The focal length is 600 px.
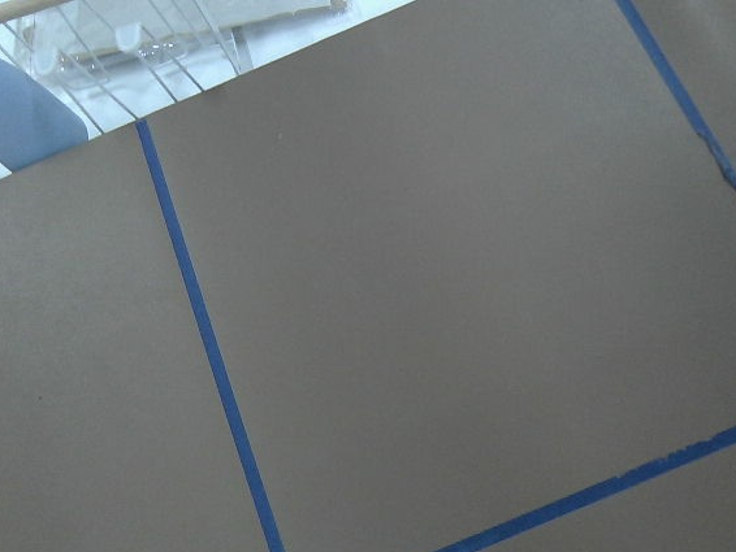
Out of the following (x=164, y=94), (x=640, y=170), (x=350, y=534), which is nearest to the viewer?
(x=350, y=534)

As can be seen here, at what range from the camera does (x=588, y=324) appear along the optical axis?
1.407 ft

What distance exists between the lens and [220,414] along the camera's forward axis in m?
0.448

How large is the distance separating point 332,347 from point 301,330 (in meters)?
0.027

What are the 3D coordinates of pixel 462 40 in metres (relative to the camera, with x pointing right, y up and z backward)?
(0.077, 0.192, -0.492)

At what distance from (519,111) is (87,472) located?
0.427 metres

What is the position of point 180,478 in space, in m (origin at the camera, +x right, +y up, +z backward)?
(-0.136, -0.147, -0.441)

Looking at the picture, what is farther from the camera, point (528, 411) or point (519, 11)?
point (519, 11)

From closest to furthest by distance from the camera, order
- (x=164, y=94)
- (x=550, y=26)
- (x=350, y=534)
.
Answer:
(x=350, y=534), (x=550, y=26), (x=164, y=94)

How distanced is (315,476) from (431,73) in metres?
0.324

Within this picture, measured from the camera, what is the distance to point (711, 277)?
1.393 ft

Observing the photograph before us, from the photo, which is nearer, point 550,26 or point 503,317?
point 503,317

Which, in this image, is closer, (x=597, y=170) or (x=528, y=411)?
(x=528, y=411)

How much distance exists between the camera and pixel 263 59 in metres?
0.630

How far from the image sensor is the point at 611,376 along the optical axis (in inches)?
16.48

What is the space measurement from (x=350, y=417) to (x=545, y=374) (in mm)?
142

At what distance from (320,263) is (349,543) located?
7.93 inches

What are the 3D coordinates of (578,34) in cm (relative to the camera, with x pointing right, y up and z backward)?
(16.8, 19.3, -48.0)

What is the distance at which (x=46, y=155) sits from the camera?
0.529 meters

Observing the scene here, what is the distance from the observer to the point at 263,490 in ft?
1.417

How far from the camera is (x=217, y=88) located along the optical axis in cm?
51.0

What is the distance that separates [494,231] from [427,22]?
0.619 feet

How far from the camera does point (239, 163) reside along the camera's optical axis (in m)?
0.493
